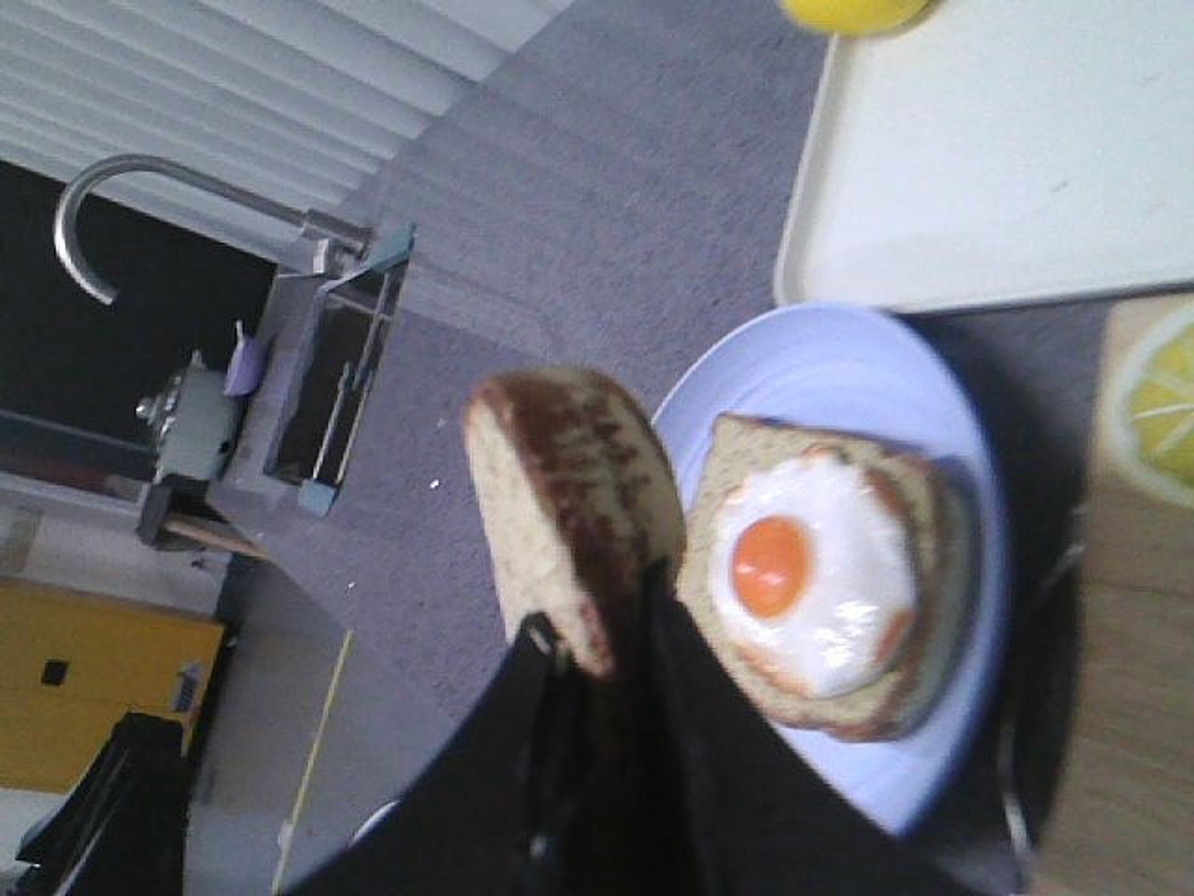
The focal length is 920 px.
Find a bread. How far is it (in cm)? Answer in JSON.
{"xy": [885, 708], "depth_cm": 29.1}
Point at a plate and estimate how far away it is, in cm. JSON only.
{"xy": [814, 363], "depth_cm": 38.1}
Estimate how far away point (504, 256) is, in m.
0.80
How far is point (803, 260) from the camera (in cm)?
42.0
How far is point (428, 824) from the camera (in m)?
0.07
